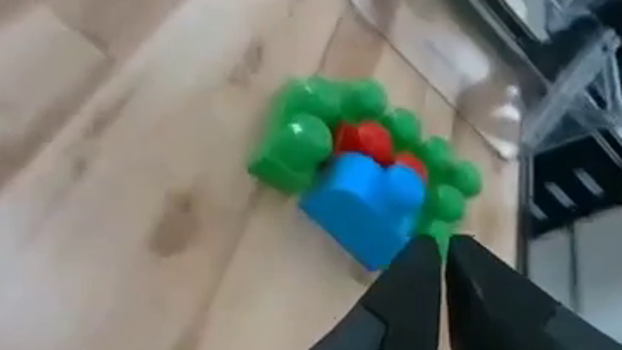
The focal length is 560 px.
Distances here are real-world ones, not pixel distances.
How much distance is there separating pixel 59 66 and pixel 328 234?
16.1 cm

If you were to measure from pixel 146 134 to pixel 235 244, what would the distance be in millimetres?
69

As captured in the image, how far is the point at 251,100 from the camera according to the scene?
1.101 ft

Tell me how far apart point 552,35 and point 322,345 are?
599mm

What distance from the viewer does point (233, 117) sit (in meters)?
0.322

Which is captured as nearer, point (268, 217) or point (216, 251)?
point (216, 251)

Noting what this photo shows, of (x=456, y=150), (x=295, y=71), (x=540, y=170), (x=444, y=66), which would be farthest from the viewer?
(x=540, y=170)

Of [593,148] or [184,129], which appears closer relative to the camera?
[184,129]

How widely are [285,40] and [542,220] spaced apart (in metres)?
0.522

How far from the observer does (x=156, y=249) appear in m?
0.261

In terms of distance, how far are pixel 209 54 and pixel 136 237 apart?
123 millimetres

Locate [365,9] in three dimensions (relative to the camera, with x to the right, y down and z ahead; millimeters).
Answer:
(46, -137, 455)

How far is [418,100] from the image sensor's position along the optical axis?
0.455 metres

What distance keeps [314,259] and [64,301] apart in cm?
12.8

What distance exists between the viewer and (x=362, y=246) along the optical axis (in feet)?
1.062

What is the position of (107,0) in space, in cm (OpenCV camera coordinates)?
(-10.3, -9.0, 30.2)

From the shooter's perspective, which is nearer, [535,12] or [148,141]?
[148,141]

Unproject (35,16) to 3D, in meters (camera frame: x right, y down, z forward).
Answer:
(-0.125, -0.073, 0.273)

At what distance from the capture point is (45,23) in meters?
0.275

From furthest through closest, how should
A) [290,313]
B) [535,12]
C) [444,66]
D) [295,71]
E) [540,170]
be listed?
[540,170] → [535,12] → [444,66] → [295,71] → [290,313]

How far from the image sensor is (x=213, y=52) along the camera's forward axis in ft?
1.091

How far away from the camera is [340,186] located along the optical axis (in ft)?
0.998

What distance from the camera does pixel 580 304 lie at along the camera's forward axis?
90.29 inches
